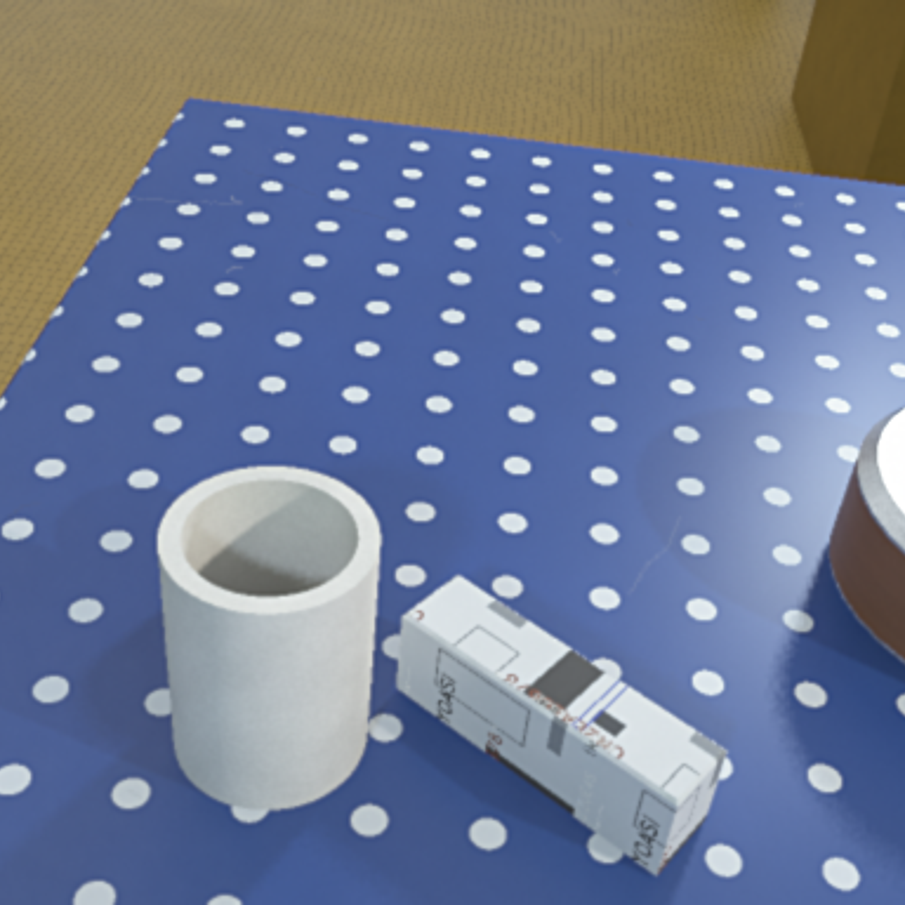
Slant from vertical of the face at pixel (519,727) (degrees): 0
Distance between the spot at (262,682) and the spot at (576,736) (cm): 6.0
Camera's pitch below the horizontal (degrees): 38
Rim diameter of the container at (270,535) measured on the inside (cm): 3.2
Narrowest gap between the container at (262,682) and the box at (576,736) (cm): 0.9
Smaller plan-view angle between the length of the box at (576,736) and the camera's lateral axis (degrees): 41
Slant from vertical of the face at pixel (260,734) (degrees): 0
